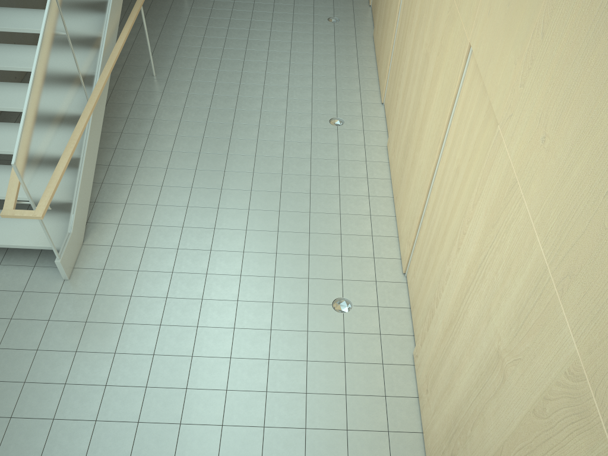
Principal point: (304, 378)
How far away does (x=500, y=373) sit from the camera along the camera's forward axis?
2.52m

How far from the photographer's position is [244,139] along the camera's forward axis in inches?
238

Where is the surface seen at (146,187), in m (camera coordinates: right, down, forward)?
(-1.71, -2.08, 5.46)

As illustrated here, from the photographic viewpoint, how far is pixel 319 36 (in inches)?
300

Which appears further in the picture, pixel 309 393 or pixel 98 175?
pixel 98 175

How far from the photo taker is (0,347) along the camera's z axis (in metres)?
4.22

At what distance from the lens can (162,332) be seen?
172 inches

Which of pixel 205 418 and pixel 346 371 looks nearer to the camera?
pixel 205 418

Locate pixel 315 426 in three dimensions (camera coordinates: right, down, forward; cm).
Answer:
(9, 37, 393)

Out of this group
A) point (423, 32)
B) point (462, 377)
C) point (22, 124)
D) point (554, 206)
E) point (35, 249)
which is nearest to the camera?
point (554, 206)

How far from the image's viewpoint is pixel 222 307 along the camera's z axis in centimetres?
456

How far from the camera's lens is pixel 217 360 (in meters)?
4.24

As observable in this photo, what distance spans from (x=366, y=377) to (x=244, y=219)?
2248 millimetres

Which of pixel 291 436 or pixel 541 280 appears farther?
pixel 291 436

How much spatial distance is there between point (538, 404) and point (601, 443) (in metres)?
0.45

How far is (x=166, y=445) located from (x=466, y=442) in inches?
85.1

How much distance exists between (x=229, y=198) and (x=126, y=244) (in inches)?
48.1

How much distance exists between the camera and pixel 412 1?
510 cm

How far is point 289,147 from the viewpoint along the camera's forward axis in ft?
19.6

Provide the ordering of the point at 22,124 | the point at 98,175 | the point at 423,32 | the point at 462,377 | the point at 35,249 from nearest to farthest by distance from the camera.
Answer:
the point at 462,377, the point at 22,124, the point at 423,32, the point at 35,249, the point at 98,175

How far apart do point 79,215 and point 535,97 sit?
413 cm

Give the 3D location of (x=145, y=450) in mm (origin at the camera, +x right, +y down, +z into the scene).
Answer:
(-1183, 536, 3757)

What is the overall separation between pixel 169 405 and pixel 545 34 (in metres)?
3.25
